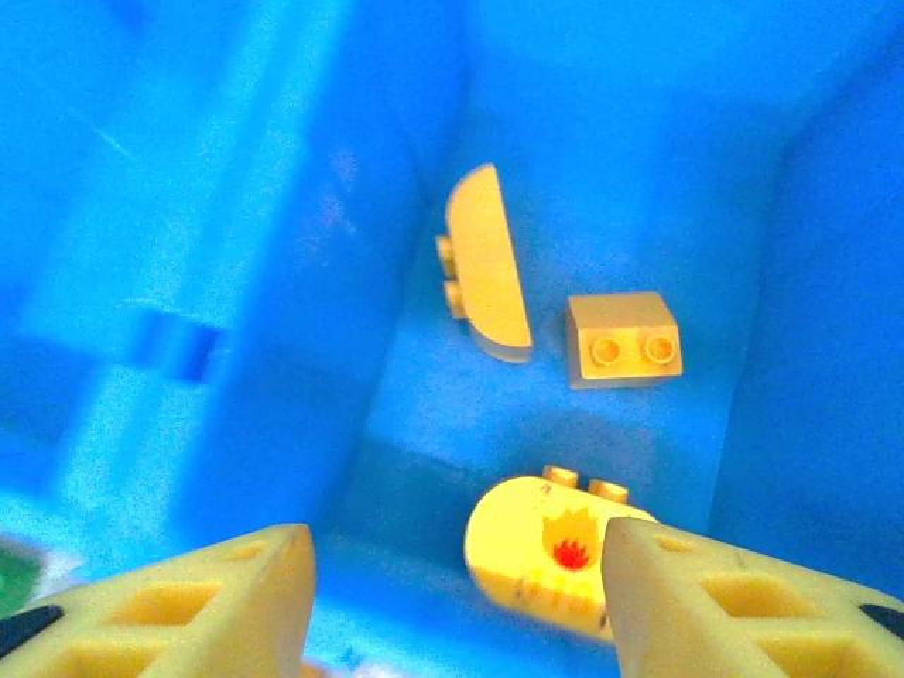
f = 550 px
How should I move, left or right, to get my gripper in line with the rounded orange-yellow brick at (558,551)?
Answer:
Right
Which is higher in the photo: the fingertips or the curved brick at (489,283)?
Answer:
The curved brick at (489,283)
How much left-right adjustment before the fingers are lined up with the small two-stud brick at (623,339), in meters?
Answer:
Right by 0.053 m
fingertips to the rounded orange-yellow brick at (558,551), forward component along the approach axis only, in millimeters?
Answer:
49 mm
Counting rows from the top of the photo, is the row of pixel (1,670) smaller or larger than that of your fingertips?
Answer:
Larger
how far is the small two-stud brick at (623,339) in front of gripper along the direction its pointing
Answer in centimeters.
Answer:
8.8 cm
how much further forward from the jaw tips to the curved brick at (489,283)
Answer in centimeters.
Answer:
10.3 cm
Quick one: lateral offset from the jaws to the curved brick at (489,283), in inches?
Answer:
Right by 0.4 in
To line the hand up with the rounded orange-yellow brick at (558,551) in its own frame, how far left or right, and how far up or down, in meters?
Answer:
Right by 0.029 m, then down by 0.052 m
